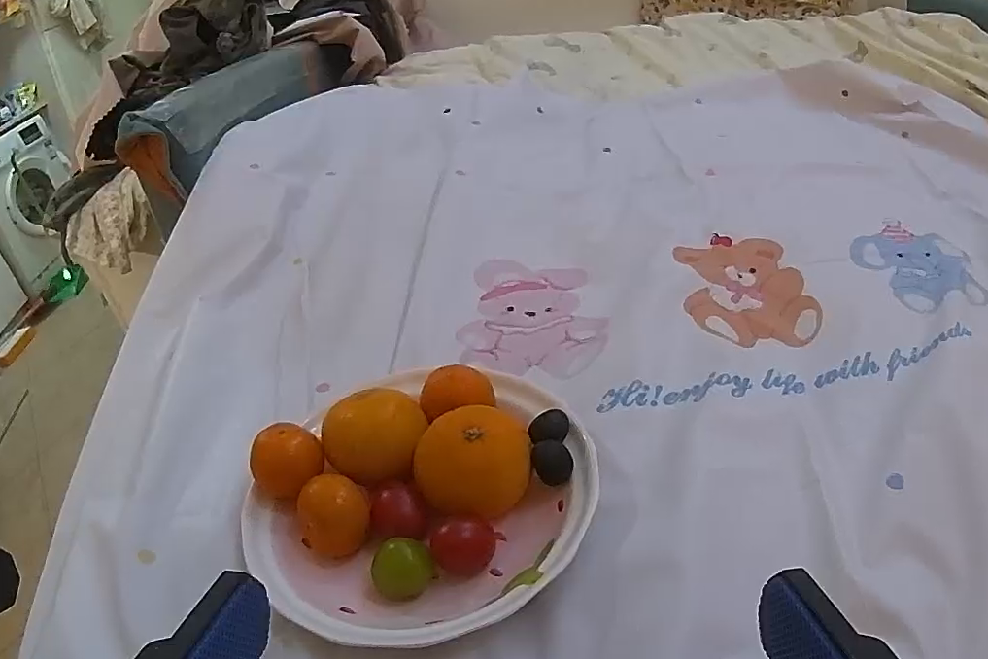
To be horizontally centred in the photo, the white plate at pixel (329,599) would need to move right.
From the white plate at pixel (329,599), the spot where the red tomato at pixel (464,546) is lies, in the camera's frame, 7.0 cm right, 3.0 cm up and 0.2 cm forward.
